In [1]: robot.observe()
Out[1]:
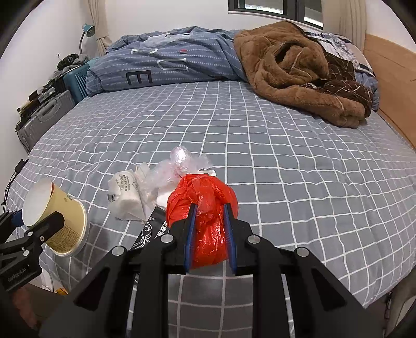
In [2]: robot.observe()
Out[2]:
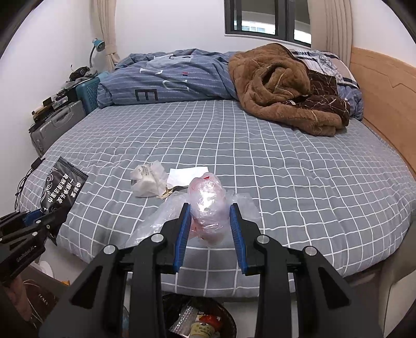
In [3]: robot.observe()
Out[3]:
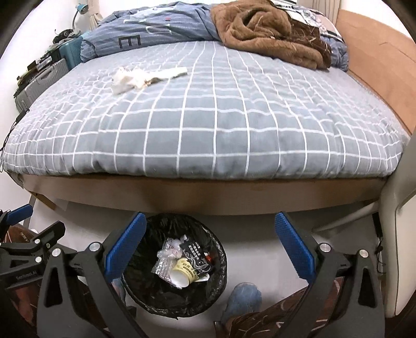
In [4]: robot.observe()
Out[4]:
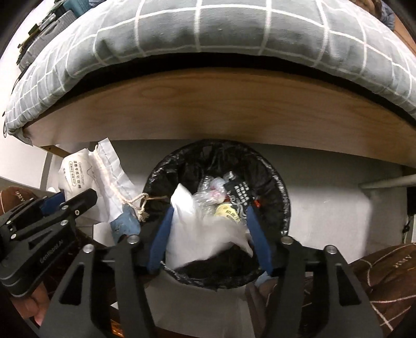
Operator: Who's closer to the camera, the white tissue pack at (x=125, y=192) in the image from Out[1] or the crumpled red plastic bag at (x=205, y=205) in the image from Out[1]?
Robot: That's the crumpled red plastic bag.
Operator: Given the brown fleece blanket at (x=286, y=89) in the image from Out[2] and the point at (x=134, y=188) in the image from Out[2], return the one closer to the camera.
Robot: The closer one is the point at (x=134, y=188) in the image from Out[2].
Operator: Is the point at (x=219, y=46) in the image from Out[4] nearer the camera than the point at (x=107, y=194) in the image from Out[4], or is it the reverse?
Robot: Pretty sure it's the point at (x=219, y=46) in the image from Out[4].
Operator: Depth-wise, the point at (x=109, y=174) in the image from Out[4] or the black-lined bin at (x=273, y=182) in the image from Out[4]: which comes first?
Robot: The point at (x=109, y=174) in the image from Out[4] is in front.
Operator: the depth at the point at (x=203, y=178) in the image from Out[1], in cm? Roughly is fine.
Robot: 14 centimeters from the camera.
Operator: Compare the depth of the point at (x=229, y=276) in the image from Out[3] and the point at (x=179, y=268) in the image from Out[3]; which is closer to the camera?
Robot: The point at (x=179, y=268) in the image from Out[3] is closer to the camera.
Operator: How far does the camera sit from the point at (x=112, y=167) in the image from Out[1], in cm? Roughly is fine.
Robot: I'd say 29 centimeters.
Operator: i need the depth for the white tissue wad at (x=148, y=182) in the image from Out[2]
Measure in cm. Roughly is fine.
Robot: Looks like 33 centimeters.
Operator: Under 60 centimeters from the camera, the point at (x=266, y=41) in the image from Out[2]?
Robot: No.
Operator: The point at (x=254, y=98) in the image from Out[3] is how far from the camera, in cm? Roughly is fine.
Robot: The point at (x=254, y=98) in the image from Out[3] sits about 27 centimeters away.
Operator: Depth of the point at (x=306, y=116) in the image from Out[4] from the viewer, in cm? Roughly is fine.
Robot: Depth: 19 centimeters.
